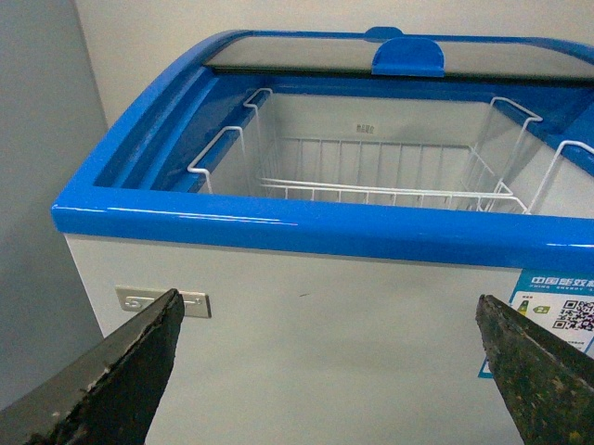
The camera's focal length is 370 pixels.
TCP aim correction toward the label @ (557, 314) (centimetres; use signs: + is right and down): (16.3, 10.1)
